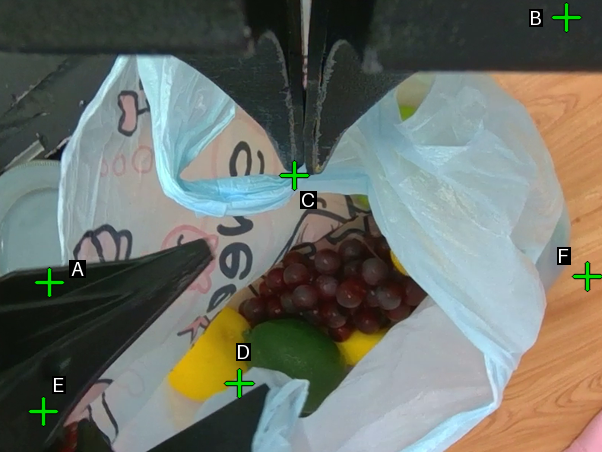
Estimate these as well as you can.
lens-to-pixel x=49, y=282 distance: 17.8 cm.
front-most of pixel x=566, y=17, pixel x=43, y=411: Pixel x=566, y=17.
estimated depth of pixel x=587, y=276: 38.1 cm.
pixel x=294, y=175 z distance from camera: 14.6 cm.
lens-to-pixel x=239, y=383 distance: 24.6 cm.
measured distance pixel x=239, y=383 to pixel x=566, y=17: 23.8 cm.
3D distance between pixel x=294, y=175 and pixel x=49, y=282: 10.1 cm.
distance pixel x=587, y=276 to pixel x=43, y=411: 38.5 cm.
